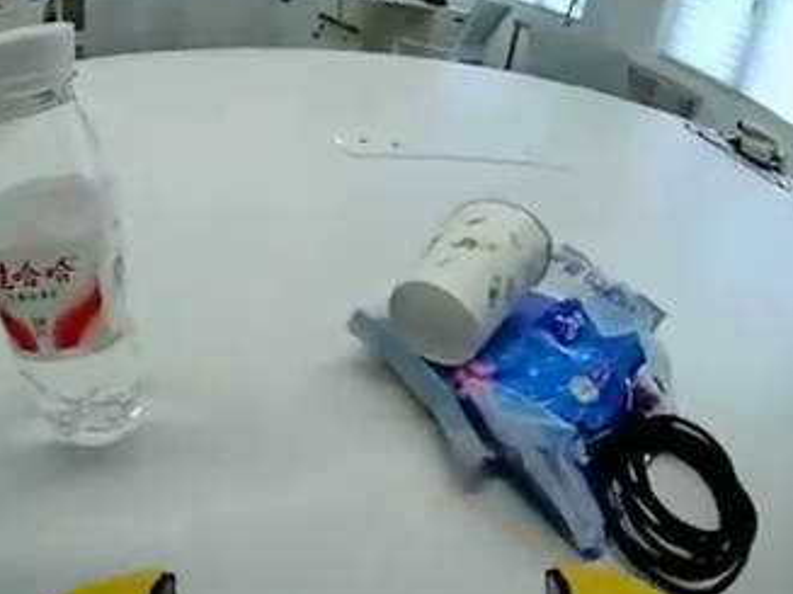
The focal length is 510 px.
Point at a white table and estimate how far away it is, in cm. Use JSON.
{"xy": [299, 260], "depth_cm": 33.8}
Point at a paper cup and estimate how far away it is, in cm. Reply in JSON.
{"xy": [464, 277], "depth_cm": 23.6}
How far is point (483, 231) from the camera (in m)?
0.25
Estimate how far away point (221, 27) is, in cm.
89.9
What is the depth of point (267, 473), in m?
0.22
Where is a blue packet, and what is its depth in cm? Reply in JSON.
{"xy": [561, 369], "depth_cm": 26.9}
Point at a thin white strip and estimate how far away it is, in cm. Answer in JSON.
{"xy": [452, 156], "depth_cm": 53.3}
